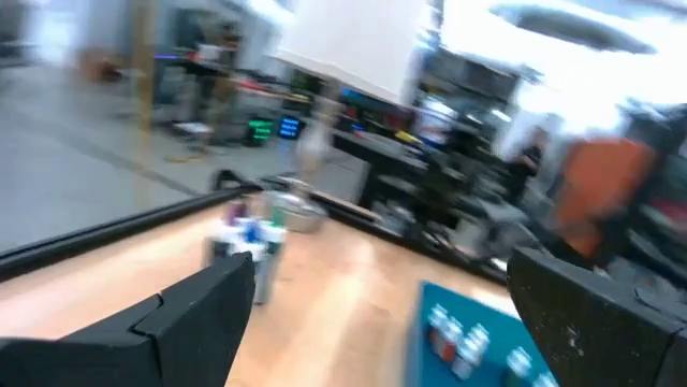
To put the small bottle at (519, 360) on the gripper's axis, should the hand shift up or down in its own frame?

down

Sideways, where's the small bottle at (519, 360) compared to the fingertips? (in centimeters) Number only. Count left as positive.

-18.6

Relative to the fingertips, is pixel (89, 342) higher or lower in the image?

lower

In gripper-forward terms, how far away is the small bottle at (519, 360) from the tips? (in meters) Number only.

0.210

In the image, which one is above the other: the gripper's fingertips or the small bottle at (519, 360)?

the gripper's fingertips

